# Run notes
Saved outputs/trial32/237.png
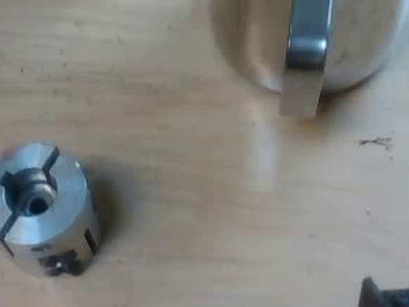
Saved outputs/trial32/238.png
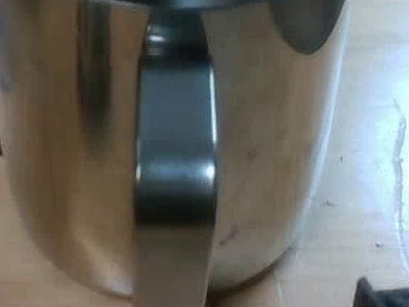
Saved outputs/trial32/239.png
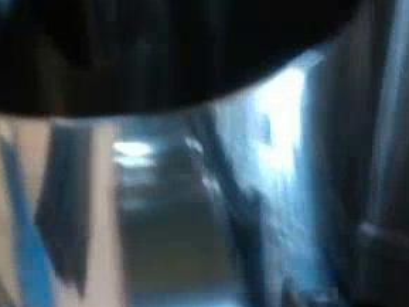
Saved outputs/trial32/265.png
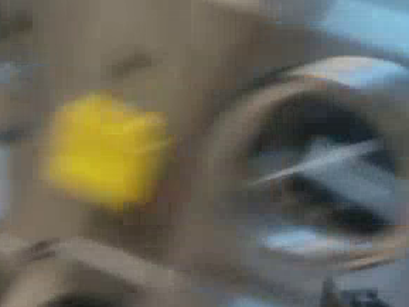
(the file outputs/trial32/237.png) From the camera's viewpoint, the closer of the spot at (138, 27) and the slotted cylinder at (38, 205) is the slotted cylinder at (38, 205).
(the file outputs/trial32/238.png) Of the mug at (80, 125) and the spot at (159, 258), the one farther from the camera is the mug at (80, 125).
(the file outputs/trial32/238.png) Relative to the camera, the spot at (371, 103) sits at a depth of 0.263 m.
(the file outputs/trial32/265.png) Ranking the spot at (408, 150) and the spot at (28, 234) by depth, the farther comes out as the spot at (28, 234).
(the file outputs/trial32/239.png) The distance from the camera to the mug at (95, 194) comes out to 0.120 m.
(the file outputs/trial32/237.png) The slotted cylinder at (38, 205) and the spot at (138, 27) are 0.104 m apart.
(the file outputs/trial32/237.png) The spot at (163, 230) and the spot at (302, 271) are 0.056 m apart.
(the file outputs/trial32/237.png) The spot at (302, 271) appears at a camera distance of 0.330 m.
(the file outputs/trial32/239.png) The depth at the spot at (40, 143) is 0.117 m.
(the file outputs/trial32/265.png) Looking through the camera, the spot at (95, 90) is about 0.180 m away.
